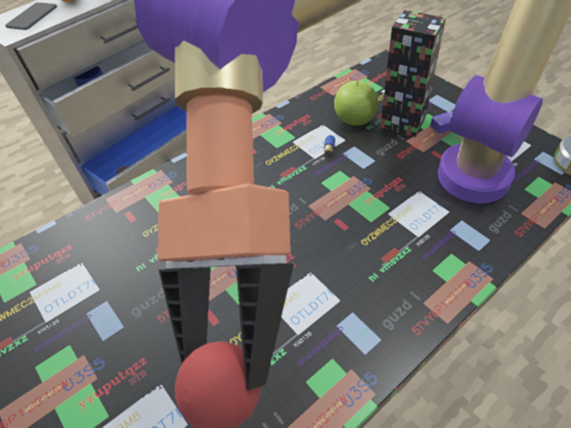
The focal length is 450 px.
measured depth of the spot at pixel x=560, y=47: 2328 mm
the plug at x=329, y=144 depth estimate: 804 mm
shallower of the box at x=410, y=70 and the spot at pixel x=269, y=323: the spot at pixel x=269, y=323
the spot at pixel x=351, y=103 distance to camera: 806 mm
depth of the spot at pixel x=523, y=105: 592 mm
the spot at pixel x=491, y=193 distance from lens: 689 mm
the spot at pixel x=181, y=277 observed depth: 362 mm
